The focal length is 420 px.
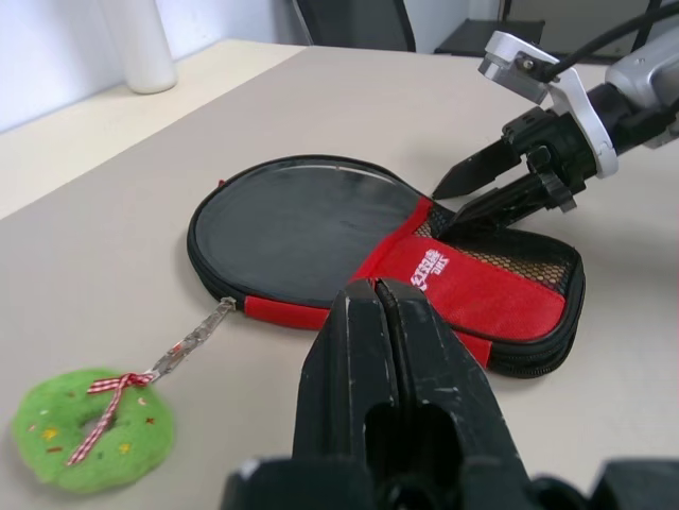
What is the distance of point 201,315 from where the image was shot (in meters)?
0.258

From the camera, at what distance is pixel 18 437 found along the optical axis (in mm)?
189

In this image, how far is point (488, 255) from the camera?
0.886 ft

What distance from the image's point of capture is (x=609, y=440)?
0.190 meters

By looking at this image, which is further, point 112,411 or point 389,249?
point 389,249

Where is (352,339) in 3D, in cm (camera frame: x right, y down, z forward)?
(0.2, 1.3, 6.8)

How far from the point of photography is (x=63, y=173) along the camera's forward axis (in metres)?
0.426

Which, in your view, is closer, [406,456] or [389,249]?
[406,456]

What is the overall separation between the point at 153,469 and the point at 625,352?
24.6cm

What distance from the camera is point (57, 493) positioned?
0.181 metres

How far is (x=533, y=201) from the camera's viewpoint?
0.260 m

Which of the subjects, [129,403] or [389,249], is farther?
[389,249]

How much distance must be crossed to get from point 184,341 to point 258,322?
0.141 feet

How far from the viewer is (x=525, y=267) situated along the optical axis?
0.259m

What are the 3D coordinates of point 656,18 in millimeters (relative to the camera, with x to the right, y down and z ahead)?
(166, -126, 217)

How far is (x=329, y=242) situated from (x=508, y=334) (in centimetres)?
13.4

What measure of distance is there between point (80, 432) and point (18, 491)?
3.3 centimetres

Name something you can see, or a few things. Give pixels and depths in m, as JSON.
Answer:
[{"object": "green felt ornament", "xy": [90, 431], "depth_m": 0.190}]
